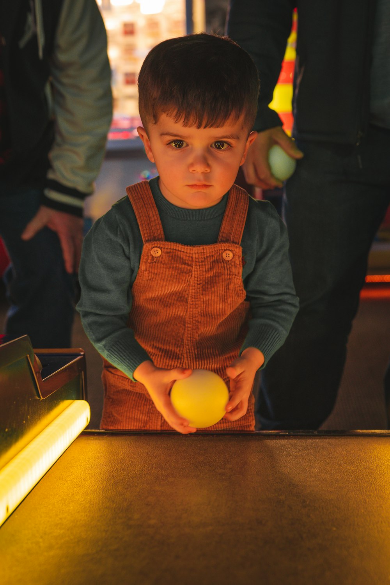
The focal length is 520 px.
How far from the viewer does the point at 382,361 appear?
2207 millimetres

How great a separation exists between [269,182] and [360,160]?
0.66 feet

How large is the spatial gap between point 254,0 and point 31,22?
0.54 m

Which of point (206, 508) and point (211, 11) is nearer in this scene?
point (206, 508)

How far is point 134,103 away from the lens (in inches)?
143

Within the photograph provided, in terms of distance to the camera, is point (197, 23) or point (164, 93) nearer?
point (164, 93)

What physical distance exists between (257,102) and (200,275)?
0.96ft

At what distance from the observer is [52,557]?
462 millimetres

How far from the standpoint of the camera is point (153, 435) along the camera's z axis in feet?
2.27

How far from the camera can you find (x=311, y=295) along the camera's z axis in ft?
3.99

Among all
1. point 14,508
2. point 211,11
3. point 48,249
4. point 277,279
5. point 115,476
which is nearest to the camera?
point 14,508

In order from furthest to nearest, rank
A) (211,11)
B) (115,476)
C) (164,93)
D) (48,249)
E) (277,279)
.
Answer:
(211,11) → (48,249) → (277,279) → (164,93) → (115,476)

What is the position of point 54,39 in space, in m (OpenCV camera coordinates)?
(-0.36, -0.65, 1.34)

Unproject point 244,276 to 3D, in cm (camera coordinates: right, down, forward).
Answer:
(9, -3, 92)

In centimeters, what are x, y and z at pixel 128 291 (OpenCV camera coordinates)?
(-11, 0, 90)

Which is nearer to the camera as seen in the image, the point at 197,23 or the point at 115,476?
the point at 115,476

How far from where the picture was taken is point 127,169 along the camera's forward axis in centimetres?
365

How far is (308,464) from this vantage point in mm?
628

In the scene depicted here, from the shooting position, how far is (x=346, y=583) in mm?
432

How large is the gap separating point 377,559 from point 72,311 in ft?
3.68

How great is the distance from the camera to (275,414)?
1.29 meters

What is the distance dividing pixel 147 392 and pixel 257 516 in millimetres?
427

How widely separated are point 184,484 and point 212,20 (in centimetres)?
338
